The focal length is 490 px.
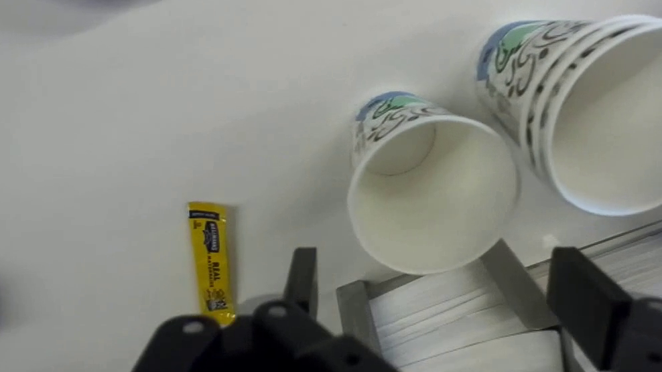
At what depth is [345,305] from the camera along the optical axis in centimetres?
37.3

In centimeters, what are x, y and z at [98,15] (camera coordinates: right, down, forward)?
(-13.5, -9.9, 29.6)

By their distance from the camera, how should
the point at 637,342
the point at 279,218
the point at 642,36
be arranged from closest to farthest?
1. the point at 637,342
2. the point at 642,36
3. the point at 279,218

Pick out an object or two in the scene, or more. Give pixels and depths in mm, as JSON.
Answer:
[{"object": "yellow packet", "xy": [211, 257], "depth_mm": 363}, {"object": "topmost cup", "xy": [647, 120], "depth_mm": 244}]

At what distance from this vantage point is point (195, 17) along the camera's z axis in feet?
0.989

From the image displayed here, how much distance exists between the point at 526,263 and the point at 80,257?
13.64 inches

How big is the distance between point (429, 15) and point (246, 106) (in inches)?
5.14

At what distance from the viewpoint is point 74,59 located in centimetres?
30.5

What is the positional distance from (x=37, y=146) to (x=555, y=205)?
371mm

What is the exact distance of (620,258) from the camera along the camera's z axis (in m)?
0.382

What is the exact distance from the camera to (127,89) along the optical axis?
1.033 feet

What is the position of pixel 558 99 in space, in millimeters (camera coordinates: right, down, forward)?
(96, -36, 206)

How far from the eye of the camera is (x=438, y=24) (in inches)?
12.38

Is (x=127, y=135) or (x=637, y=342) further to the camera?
(x=127, y=135)

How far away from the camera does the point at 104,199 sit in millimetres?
344

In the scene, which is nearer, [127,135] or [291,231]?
[127,135]

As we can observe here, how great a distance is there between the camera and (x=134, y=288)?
37.6 cm

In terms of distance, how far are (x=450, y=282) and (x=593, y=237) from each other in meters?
0.135
